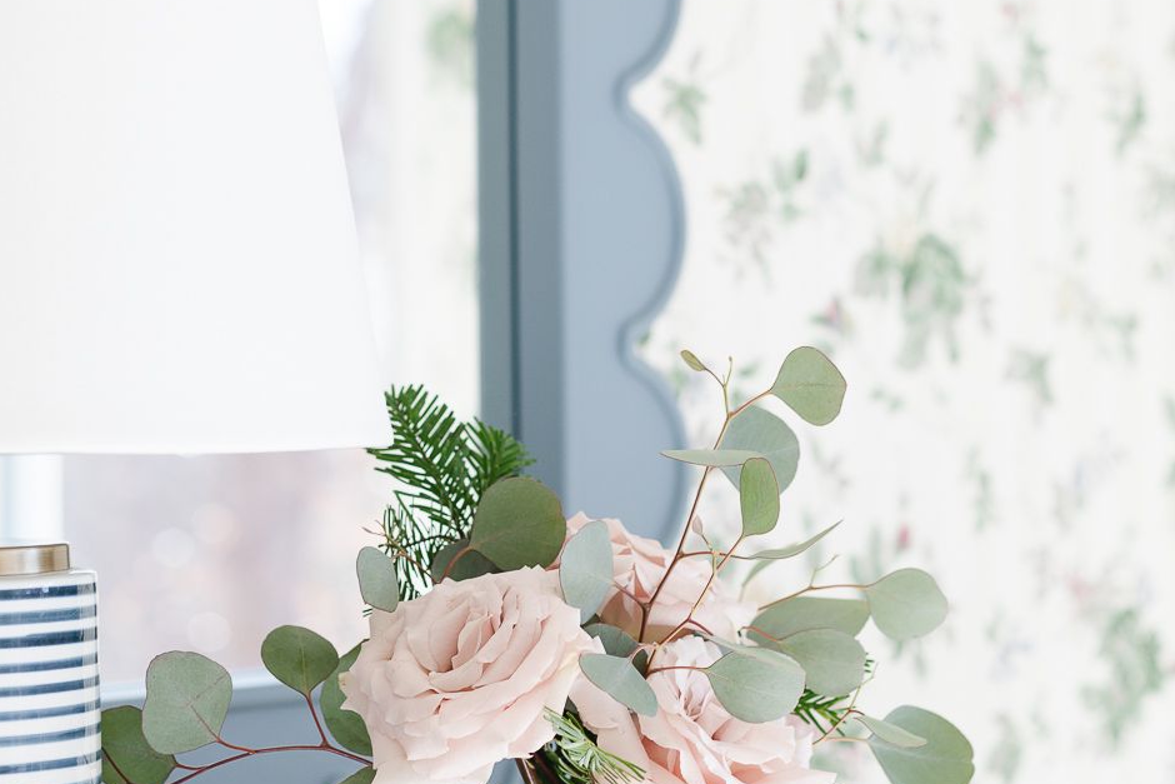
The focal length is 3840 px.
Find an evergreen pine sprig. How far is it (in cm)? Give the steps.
Position in the image: (438, 479)
Opposite edges: (410, 594), (450, 410)
Size in the image = sqrt((450 - 410)**2 + (594 - 410)**2) = 188 px
Actual size ~ 7.3 cm
Distance from the camera = focal length * actual size / size in the image = 3840 * 7.3 / 188 = 149.1 cm
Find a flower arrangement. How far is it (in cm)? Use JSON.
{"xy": [540, 718], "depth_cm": 134.7}
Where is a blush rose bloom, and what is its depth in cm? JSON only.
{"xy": [711, 774], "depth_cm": 137.0}
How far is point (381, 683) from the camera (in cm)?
136.9
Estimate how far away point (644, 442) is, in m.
1.908
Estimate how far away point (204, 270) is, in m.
1.304
